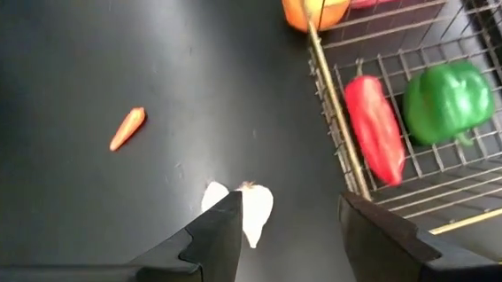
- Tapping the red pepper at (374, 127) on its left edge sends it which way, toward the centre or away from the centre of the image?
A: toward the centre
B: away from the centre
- B
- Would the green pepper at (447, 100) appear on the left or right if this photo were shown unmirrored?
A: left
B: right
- B
